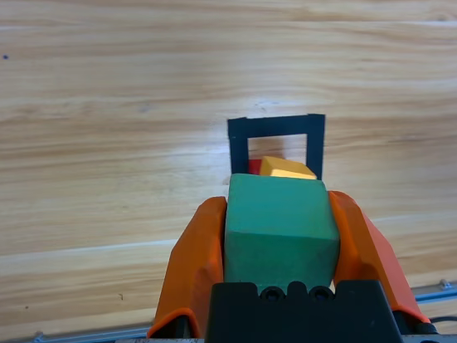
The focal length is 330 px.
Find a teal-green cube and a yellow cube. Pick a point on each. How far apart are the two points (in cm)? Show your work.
Teal-green cube: pixel (282, 240), depth: about 11.4 cm
Yellow cube: pixel (273, 167), depth: about 27.3 cm
Offset in the image plane: about 3.6 cm
Depth offset = 27.3 - 11.4 = 15.9 cm
Distance = sqrt(offset in the image plane^2 + depth offset^2) = sqrt(3.6^2 + 15.9^2) = 16.3 cm
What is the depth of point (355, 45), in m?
0.320
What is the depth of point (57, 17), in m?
0.274
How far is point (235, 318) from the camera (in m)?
0.071
